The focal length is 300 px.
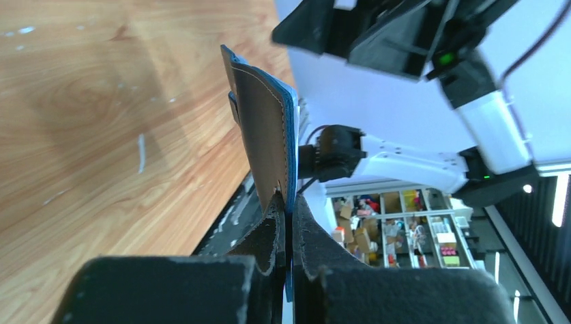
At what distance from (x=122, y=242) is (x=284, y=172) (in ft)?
0.556

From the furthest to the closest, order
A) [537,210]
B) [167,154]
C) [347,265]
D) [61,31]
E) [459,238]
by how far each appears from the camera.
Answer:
[459,238]
[537,210]
[167,154]
[61,31]
[347,265]

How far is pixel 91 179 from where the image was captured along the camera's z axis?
0.677 feet

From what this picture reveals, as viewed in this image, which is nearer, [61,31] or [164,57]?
[61,31]

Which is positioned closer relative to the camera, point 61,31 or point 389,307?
point 389,307

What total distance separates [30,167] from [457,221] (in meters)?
5.250

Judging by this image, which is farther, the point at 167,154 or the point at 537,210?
the point at 537,210

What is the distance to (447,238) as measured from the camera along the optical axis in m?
4.369

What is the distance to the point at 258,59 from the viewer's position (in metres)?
0.537

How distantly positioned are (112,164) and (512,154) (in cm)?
52.6

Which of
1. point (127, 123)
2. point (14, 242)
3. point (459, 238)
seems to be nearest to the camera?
point (14, 242)

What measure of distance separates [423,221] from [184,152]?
5.090 m

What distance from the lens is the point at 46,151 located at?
182mm

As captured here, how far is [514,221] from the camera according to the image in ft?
13.441

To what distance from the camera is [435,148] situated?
804 mm

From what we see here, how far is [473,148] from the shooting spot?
1.717 ft

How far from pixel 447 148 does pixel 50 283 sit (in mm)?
860

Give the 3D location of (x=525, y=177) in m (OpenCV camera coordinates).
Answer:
(0.379, 0.024, 0.452)

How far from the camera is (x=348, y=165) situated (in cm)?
49.9

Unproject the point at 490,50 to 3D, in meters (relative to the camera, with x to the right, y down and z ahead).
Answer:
(0.457, -0.248, 0.641)

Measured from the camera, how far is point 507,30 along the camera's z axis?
61.4 centimetres

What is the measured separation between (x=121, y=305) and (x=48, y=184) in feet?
0.643

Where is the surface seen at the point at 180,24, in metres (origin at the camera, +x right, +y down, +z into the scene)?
(-0.115, -0.150, 0.326)
